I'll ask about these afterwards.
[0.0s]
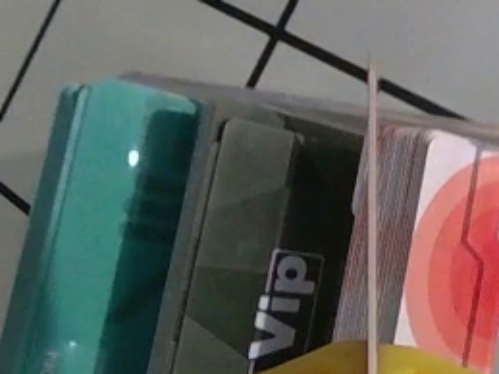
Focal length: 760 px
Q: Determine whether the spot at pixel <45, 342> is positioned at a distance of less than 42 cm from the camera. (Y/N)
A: Y.
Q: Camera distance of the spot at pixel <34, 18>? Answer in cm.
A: Roughly 31.1 cm.
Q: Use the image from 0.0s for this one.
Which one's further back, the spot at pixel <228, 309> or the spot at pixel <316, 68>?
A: The spot at pixel <316, 68>.
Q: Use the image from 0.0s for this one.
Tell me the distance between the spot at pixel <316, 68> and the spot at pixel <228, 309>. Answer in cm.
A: Roughly 9.3 cm.
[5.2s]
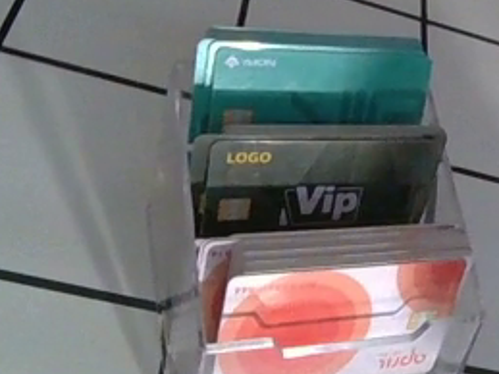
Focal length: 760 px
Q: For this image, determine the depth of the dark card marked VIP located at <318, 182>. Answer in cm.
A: Roughly 27.1 cm.
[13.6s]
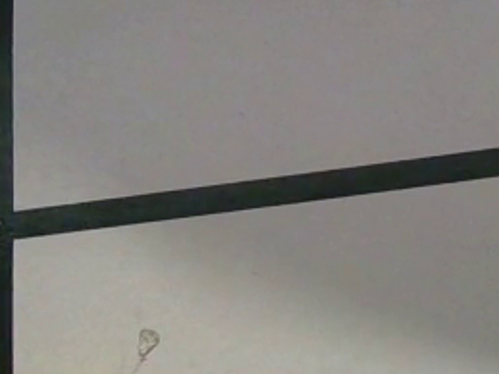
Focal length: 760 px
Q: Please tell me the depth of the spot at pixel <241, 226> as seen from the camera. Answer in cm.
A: Roughly 10.7 cm.
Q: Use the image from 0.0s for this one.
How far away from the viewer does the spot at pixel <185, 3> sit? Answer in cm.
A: Roughly 27.1 cm.
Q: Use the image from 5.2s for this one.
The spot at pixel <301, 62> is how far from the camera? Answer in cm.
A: Roughly 27.2 cm.
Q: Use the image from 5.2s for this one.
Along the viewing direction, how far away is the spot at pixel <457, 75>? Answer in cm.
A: Roughly 39.7 cm.
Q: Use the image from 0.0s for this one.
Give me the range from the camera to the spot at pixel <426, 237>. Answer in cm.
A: Roughly 15.9 cm.
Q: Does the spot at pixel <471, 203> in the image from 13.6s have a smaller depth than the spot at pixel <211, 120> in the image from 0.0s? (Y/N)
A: Y.
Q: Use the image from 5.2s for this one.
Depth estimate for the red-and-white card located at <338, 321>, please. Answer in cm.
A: Roughly 25.7 cm.
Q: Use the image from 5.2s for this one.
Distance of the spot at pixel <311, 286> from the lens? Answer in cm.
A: Roughly 24.8 cm.
